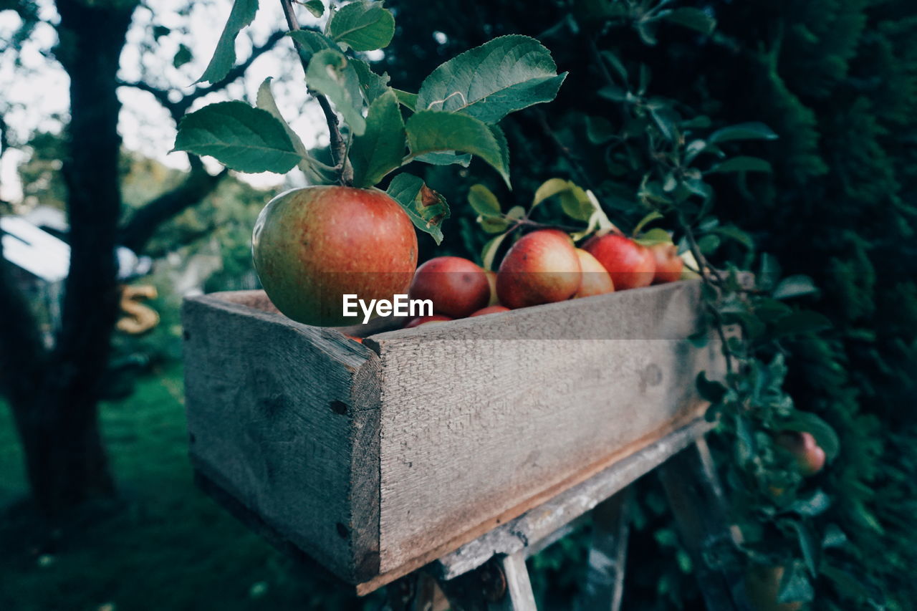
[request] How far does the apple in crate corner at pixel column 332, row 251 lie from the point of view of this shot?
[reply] Maybe 0.276 metres.
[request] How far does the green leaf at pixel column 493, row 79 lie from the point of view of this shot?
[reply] Maybe 0.297 metres.
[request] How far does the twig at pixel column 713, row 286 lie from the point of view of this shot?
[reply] Maybe 0.577 metres.
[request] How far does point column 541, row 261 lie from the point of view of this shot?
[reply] Maybe 0.446 metres.
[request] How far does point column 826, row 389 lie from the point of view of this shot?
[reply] Maybe 0.664 metres.
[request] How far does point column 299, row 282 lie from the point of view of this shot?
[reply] Maybe 0.282 metres.
